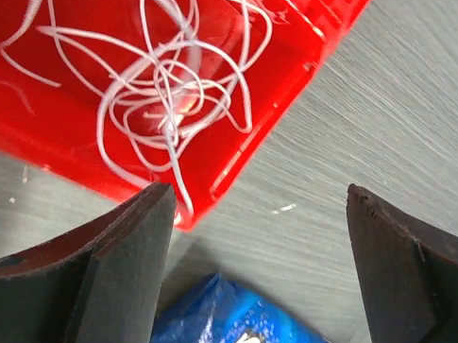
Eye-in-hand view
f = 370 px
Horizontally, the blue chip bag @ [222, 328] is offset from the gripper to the left.
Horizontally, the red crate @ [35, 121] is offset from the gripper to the left.
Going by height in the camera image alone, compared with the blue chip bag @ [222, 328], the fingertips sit higher.
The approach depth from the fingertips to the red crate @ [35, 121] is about 2.2 cm.
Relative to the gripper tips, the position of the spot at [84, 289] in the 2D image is lower.
